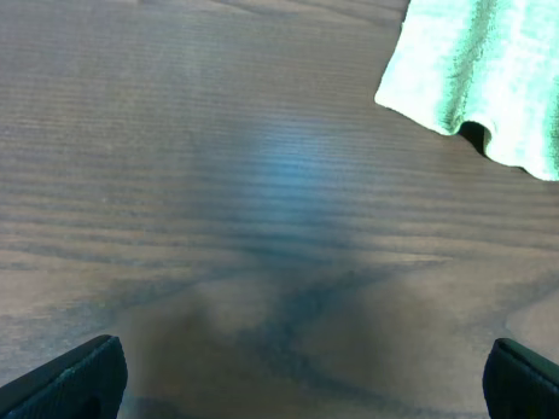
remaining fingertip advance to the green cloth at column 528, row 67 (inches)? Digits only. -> 8.2
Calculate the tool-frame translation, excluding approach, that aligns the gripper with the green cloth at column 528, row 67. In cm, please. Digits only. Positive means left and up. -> [-15.3, 4.9]
